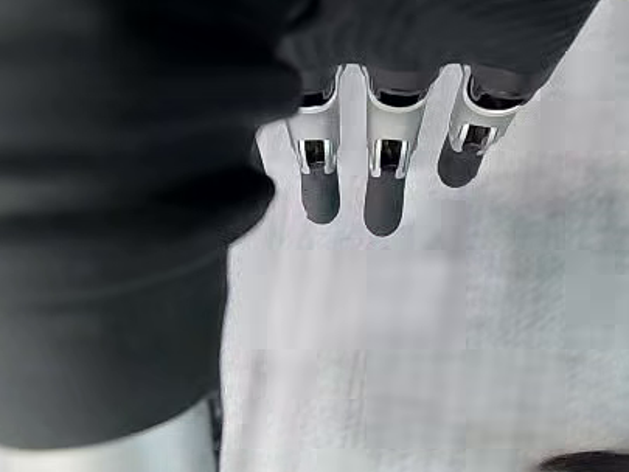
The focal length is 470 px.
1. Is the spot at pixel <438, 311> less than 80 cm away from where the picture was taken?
Yes
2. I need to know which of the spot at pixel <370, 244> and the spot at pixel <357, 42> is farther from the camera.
The spot at pixel <370, 244>
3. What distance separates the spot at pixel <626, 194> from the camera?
47.2 cm
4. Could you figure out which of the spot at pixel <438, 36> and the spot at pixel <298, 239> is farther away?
The spot at pixel <298, 239>
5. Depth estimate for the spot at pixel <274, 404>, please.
61.9 cm
